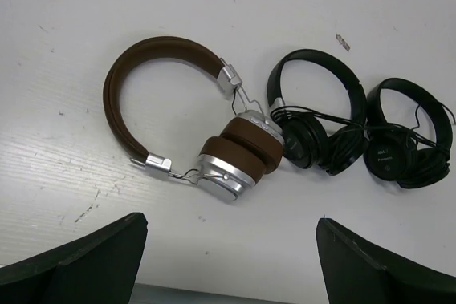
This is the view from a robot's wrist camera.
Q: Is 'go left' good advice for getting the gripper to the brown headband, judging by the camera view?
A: yes
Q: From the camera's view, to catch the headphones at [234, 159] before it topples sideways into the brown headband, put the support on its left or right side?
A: left
